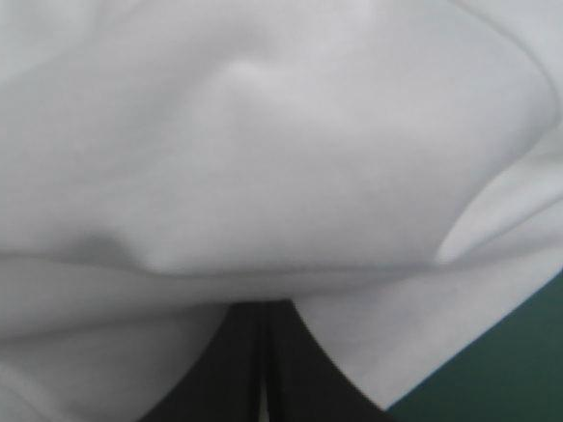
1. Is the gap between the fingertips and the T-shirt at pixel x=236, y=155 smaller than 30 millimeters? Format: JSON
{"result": false}
